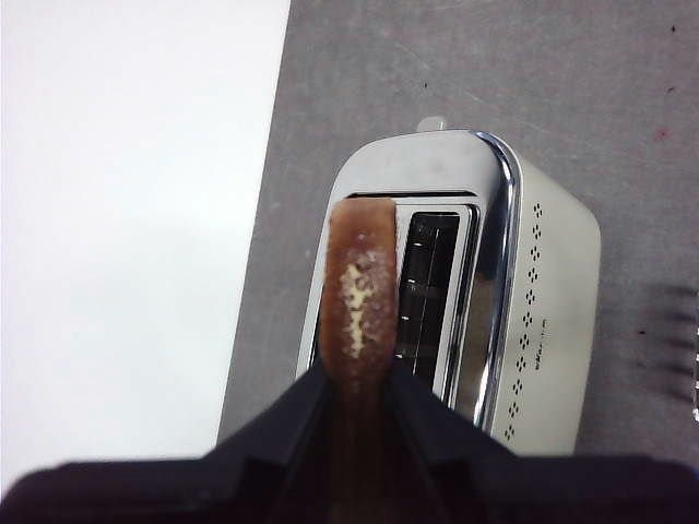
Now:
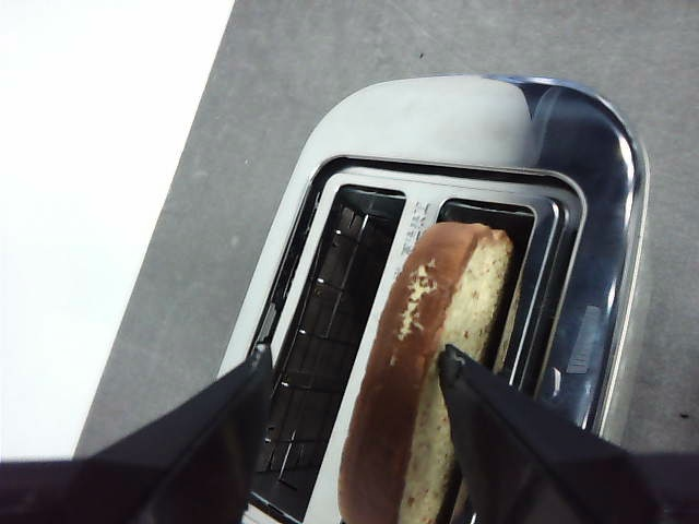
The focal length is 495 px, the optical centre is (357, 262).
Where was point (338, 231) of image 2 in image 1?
hidden
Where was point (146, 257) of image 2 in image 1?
[247, 275]
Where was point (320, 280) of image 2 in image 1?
hidden
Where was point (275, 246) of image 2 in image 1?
[322, 256]
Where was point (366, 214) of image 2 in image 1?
hidden
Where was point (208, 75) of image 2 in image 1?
[270, 127]
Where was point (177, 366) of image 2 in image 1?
[281, 353]
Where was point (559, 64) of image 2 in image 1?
[528, 77]
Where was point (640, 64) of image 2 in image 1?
[588, 67]
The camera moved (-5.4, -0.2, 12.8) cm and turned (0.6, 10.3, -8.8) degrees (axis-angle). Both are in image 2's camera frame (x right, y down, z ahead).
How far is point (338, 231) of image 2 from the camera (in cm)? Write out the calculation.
In image 1: hidden, so can't triangulate
Estimated depth ≈ 23.6 cm
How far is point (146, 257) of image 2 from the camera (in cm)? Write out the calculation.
In image 1: (247, 275)
Lens distortion: small
With the camera's turn undone = (247, 275) rotated by (-0.6, -10.3, 8.8) degrees = (148, 256)
Disparity in x = 148 - 146 = 2 px, too small to triangulate
Estimated depth ≈ 57.6 cm
